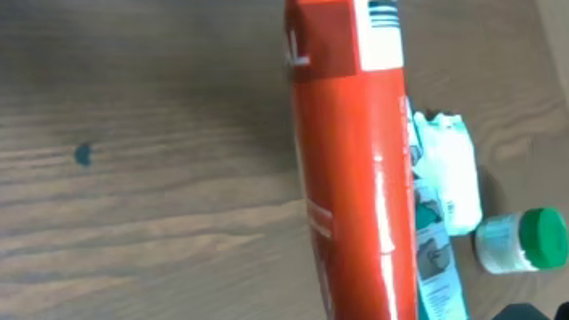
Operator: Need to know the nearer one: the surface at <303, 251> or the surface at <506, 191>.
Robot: the surface at <303, 251>
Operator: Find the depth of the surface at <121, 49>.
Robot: 0.386 m
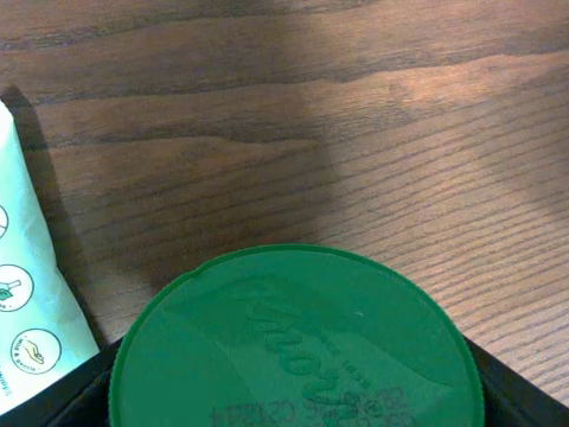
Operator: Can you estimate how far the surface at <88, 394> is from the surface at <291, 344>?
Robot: 0.036 m
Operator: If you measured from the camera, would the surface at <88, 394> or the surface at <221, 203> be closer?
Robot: the surface at <88, 394>
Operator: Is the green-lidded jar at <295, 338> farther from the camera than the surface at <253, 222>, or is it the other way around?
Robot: the surface at <253, 222>
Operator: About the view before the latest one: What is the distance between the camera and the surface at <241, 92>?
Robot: 0.435 m
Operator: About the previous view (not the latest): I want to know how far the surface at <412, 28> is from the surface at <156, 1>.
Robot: 0.304 m
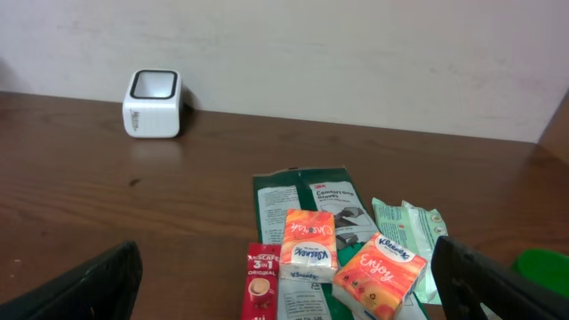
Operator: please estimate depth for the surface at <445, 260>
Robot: 0.087 m
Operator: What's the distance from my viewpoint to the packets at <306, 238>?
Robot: 0.275 m
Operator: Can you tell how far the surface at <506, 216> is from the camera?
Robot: 0.398 m
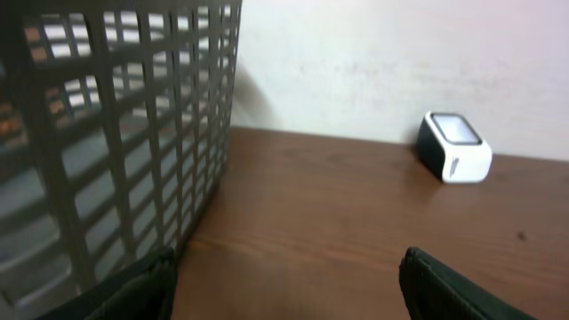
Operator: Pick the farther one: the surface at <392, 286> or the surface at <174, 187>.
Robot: the surface at <392, 286>
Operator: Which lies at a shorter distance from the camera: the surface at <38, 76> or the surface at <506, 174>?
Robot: the surface at <38, 76>
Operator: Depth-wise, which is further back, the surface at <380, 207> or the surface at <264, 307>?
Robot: the surface at <380, 207>
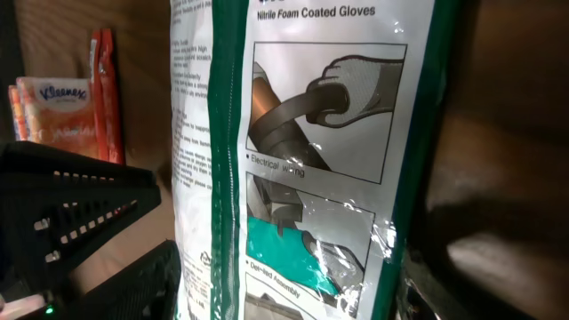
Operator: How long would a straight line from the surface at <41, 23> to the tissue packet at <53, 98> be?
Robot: 0.191 m
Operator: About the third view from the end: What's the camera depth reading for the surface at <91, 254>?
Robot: 0.284 m
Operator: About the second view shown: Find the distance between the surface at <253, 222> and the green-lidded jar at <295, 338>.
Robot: 0.073 m
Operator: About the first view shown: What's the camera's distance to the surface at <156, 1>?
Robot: 0.411 m
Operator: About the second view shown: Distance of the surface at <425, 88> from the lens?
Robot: 0.151 m
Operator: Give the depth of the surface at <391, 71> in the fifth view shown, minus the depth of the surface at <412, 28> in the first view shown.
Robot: -0.516 m
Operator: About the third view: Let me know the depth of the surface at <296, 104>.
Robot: 0.606 m
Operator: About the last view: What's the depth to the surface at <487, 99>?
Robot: 0.073 m
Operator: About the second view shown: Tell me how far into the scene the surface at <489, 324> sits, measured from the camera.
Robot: 0.159 m
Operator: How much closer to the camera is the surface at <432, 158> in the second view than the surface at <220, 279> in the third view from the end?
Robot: 0.123 m
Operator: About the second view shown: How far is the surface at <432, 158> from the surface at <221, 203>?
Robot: 0.084 m
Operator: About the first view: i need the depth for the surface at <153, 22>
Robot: 0.405 m
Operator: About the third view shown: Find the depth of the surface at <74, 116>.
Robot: 0.536 m
